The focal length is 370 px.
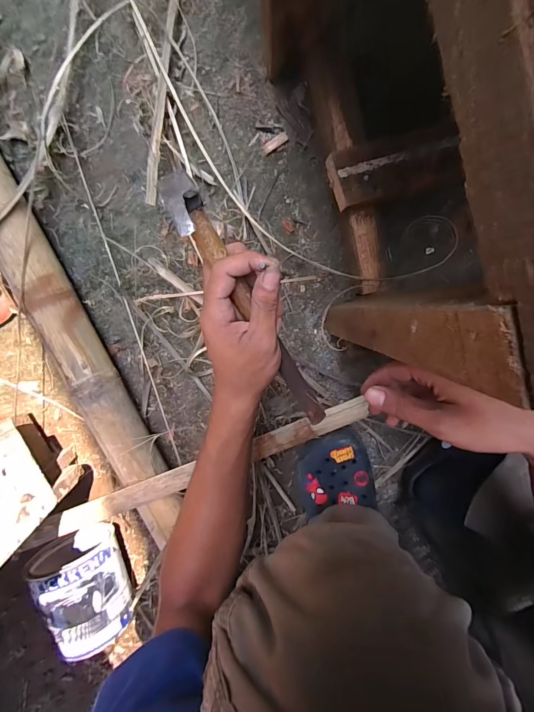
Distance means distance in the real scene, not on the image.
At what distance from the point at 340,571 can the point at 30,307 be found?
44.6 cm

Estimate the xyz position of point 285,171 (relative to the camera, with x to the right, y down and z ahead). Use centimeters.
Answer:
(2.4, -24.6, 49.4)

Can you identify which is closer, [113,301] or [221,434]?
[221,434]

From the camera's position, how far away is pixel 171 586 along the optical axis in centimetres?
35.8

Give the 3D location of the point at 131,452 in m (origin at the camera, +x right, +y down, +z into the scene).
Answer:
(-0.175, 0.125, 0.478)

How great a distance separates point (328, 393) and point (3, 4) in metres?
0.638

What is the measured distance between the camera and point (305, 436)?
489 millimetres

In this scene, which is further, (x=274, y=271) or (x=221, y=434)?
(x=221, y=434)

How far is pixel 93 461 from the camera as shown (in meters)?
0.557

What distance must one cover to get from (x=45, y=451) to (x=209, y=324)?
1.175 feet

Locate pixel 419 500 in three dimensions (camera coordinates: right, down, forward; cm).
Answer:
(21.4, 20.2, 51.9)

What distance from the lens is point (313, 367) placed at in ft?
1.732

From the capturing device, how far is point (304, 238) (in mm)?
510

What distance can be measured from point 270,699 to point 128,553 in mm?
515

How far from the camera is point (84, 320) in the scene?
0.472 meters

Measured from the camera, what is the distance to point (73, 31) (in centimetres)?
42.9

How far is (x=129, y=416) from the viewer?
1.585 ft

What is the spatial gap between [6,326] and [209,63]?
1.430 ft

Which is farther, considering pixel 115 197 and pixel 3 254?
pixel 115 197

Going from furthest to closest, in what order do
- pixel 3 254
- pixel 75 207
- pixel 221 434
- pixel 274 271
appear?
pixel 75 207 > pixel 3 254 > pixel 221 434 > pixel 274 271

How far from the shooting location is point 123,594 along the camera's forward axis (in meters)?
0.525

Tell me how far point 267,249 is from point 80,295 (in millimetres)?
260

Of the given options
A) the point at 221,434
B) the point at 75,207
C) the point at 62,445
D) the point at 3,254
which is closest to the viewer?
the point at 221,434
